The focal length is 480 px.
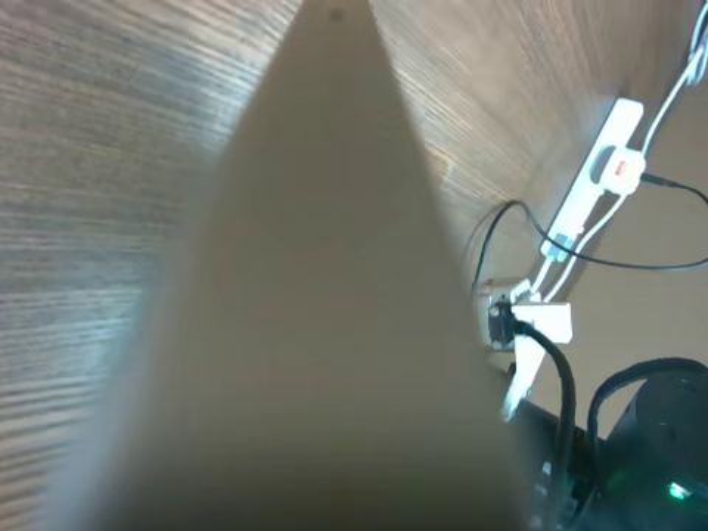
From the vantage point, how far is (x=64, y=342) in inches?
6.32

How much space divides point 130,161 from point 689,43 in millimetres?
879

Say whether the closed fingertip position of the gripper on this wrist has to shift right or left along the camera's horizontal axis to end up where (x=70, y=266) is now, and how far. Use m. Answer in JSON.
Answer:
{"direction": "left", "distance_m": 0.087}

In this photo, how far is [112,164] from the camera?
147 millimetres

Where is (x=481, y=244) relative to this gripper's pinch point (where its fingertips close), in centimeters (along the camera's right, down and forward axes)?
(12.0, -5.3, 34.1)

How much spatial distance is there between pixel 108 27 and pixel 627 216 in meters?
0.928

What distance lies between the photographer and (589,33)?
0.409 m

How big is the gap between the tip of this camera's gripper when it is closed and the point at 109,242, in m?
0.108

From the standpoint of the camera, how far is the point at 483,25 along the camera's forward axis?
27.7 cm

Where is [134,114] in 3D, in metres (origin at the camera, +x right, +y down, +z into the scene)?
(-0.068, -0.047, 0.146)

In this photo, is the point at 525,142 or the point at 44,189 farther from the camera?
the point at 525,142

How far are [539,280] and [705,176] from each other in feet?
1.333

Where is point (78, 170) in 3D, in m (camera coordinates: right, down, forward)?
(-0.083, -0.029, 0.140)

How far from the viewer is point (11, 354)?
0.148 meters

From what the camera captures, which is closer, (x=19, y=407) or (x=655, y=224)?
(x=19, y=407)

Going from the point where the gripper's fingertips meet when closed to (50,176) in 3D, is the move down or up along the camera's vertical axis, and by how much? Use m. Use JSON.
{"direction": "up", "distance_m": 0.060}

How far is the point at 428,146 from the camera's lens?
0.290m

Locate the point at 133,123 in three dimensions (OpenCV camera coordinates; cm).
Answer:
(-6.9, -4.5, 14.6)

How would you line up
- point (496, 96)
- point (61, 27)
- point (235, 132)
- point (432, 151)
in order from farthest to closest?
1. point (496, 96)
2. point (432, 151)
3. point (235, 132)
4. point (61, 27)

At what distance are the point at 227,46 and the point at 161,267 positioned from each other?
8.3cm

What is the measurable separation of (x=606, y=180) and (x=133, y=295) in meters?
0.555

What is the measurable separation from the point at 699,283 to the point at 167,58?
0.929 m

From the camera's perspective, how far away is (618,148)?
564mm

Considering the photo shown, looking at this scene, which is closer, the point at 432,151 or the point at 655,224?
the point at 432,151

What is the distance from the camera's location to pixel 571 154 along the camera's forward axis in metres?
0.531

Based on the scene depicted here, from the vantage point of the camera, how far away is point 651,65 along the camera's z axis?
0.624m

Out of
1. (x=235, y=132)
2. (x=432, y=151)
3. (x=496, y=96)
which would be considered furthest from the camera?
(x=496, y=96)
